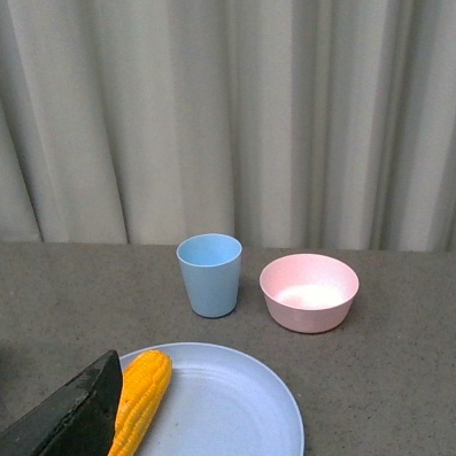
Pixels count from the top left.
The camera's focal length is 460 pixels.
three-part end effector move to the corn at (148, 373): 115 millimeters to the left / 237 millimeters down / 240 millimeters forward
